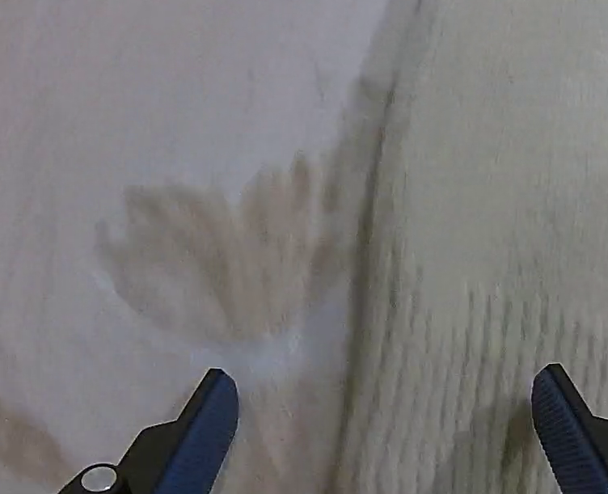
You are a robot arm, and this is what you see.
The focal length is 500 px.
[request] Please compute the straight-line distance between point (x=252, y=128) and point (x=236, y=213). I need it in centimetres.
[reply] 2.9 cm.
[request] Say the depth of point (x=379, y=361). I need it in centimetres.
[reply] 12.3 cm.
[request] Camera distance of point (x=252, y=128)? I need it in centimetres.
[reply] 15.6 cm.
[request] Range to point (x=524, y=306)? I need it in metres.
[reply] 0.125 m.
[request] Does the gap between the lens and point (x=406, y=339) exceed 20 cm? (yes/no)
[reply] No.
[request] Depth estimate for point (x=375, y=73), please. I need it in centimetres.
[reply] 16.8 cm.
